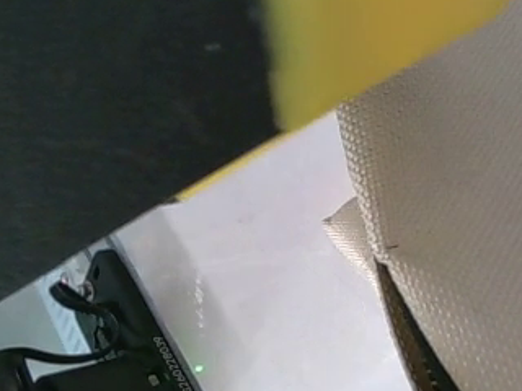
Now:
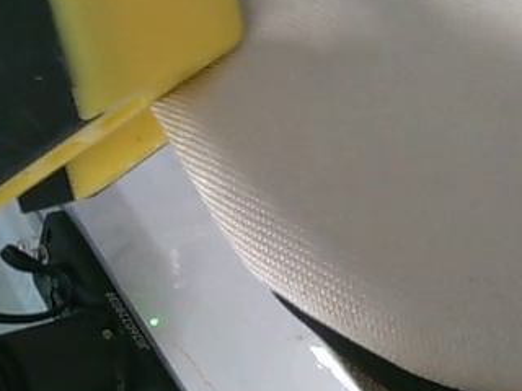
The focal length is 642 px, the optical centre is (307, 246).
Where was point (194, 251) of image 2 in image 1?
[249, 302]
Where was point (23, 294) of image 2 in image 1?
[57, 322]
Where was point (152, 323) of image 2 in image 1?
[197, 370]
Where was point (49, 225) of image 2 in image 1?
[97, 262]
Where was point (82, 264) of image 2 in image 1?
[125, 301]
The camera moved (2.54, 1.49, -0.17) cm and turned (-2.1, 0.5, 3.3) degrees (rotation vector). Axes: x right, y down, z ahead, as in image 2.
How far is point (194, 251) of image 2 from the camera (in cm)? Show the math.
Same point in image 1: (249, 302)
Lens distortion: small
Without the rotation = (249, 302) rotated by (2.1, -0.5, -3.3) degrees = (246, 282)
Parallax in x = 246 − 194 = 52 px
Pixels from centre = 246 − 307 = -61 px
Depth = (focal length × move right − pixels from centre × move ahead) ÷ parallax = (642 × 2.54 − (-61) × (-0.17)) ÷ 52 = (1630.68 − 10.37) ÷ 52 = 1620.31 ÷ 52 = 31.2 cm
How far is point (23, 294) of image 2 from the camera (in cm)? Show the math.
Same point in image 1: (57, 322)
Lens distortion: small
Without the rotation = (57, 322) rotated by (2.1, -0.5, -3.3) degrees = (56, 313)
Parallax in x = 56 − 23 = 33 px
Pixels from centre = 56 − 307 = -251 px
Depth = (focal length × move right − pixels from centre × move ahead) ÷ parallax = (642 × 2.54 − (-251) × (-0.17)) ÷ 33 = (1630.68 − 42.67) ÷ 33 = 1588.01 ÷ 33 = 48.1 cm
